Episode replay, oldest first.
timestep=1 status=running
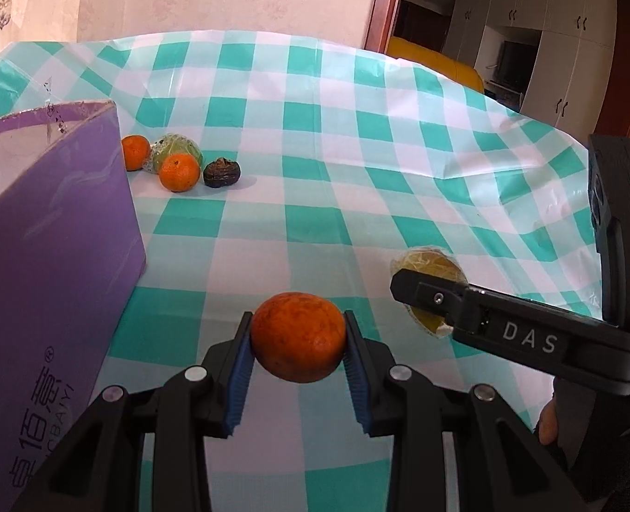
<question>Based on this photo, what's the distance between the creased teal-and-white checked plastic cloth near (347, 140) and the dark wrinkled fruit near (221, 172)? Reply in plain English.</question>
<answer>21.1 cm</answer>
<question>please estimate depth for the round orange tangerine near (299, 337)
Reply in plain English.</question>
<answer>About 9.8 cm.</answer>
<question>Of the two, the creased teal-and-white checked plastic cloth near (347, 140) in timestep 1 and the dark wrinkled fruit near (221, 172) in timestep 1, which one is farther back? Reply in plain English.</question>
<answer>The creased teal-and-white checked plastic cloth, I'd say.</answer>
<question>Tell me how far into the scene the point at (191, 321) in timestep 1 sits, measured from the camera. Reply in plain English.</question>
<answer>The point at (191, 321) in timestep 1 sits about 16.5 cm away.</answer>
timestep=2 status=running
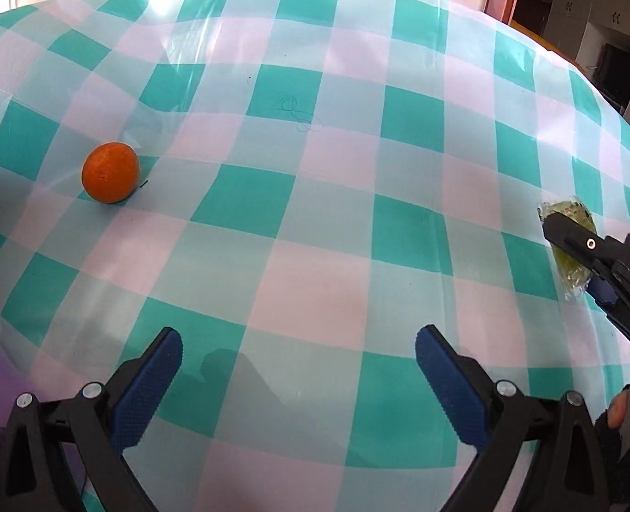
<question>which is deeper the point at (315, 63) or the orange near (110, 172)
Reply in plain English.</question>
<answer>Farther: the point at (315, 63)</answer>
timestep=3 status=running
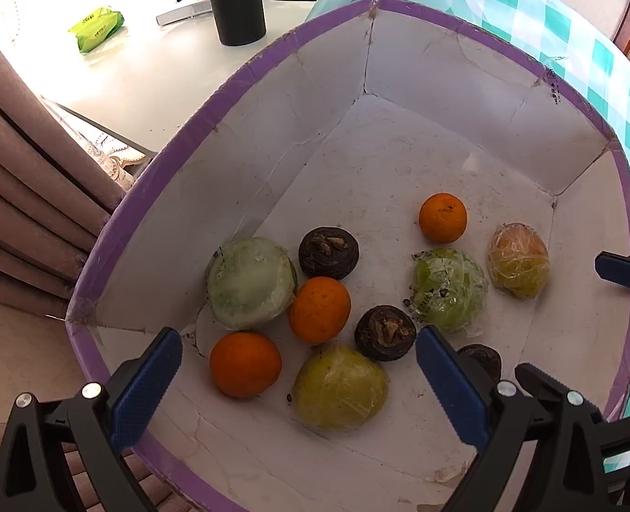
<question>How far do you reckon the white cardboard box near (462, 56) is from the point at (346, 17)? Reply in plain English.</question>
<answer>roughly 10.8 cm</answer>
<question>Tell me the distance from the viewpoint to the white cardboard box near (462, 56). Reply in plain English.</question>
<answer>The depth is 17.9 cm.</answer>
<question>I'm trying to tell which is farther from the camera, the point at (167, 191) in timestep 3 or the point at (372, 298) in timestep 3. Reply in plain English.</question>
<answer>My answer is the point at (372, 298) in timestep 3.</answer>
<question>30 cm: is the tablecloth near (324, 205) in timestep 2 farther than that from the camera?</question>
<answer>nope</answer>
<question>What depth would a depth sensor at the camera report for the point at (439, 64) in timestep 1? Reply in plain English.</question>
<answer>I'd estimate 115.8 cm.</answer>
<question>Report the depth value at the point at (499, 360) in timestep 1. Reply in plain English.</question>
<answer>I'd estimate 18.1 cm.</answer>
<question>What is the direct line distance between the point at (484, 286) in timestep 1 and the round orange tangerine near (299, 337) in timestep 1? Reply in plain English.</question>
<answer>roughly 22.7 cm</answer>
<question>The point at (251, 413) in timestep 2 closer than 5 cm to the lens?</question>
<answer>nope</answer>
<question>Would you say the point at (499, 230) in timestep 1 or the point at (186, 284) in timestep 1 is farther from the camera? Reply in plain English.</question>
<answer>The more distant is the point at (499, 230) in timestep 1.</answer>
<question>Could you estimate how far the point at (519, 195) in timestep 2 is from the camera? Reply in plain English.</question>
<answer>20.8 cm or so.</answer>
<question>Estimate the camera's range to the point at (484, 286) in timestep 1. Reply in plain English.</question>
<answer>The point at (484, 286) in timestep 1 sits about 24.5 cm away.</answer>
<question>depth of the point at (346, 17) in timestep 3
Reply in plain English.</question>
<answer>15.6 cm.</answer>
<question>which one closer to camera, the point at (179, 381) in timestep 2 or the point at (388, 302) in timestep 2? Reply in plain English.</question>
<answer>Looks like the point at (179, 381) in timestep 2.</answer>
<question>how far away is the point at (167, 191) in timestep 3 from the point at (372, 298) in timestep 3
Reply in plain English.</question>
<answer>They're about 15.1 cm apart.</answer>
